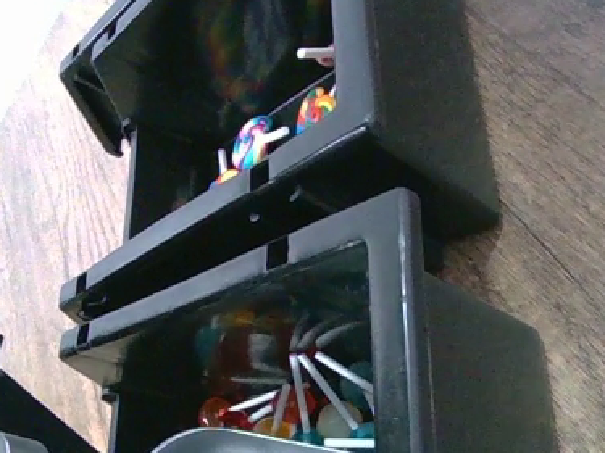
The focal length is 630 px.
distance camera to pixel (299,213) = 6.3 in.
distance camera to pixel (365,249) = 5.0 in.
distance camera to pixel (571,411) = 6.3 in.
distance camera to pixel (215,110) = 12.0 in.
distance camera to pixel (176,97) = 11.6 in.
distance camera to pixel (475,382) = 5.0 in.
